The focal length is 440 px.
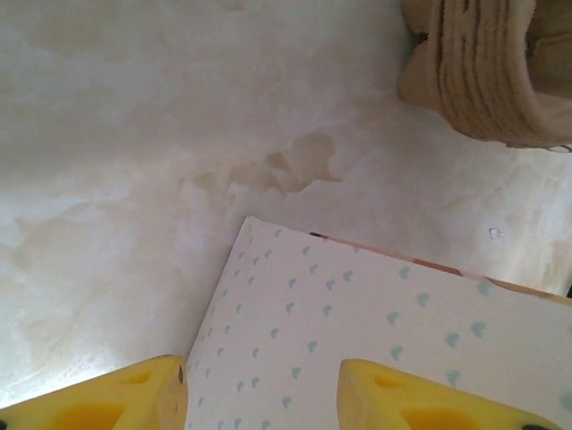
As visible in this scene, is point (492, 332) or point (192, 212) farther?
point (192, 212)

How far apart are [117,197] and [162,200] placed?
0.02 meters

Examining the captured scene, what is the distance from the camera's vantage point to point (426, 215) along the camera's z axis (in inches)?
10.45

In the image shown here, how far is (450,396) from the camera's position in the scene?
7.4 centimetres

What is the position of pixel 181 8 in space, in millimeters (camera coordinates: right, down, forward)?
(-43, -84, 177)

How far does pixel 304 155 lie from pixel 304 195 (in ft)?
0.06

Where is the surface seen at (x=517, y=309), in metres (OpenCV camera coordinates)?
(0.045, 0.018, 0.088)

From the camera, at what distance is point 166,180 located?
181mm

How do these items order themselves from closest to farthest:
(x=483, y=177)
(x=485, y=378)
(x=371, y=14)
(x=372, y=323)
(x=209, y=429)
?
(x=485, y=378) → (x=372, y=323) → (x=209, y=429) → (x=371, y=14) → (x=483, y=177)

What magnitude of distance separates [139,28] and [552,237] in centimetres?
32.2

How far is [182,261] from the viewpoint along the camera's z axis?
18.8 cm

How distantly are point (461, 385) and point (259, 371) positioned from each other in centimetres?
7.1

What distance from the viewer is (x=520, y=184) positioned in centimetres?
31.3

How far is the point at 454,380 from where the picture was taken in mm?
92

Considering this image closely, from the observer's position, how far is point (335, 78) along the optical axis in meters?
0.22

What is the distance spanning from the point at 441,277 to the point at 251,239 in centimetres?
9.7

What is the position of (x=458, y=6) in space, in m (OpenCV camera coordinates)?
(0.069, -0.084, 0.182)

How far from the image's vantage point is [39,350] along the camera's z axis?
0.16 meters

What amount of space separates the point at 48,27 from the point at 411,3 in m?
0.17

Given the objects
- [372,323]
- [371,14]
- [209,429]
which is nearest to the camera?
[372,323]

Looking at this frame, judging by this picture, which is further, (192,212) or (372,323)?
(192,212)

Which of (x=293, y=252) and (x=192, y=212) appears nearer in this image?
(x=293, y=252)

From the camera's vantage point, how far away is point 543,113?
0.18 m
